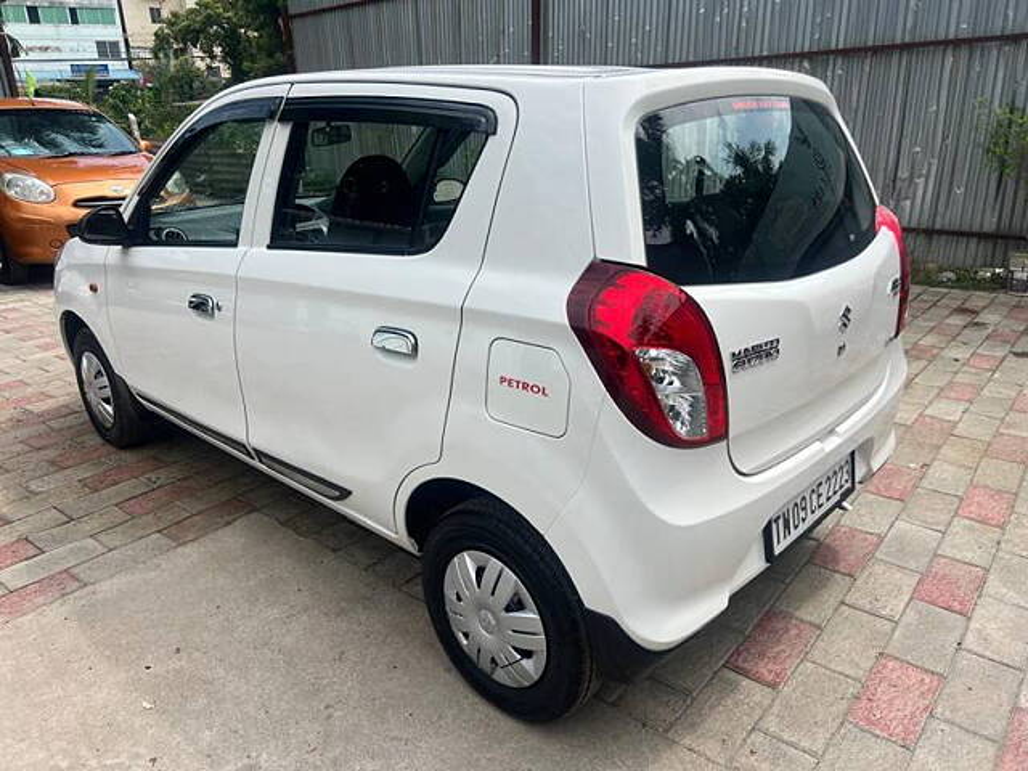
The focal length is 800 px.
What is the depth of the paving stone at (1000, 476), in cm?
353.6
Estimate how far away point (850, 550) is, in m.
3.025
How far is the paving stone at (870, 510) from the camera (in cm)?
327.1
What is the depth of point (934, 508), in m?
3.289
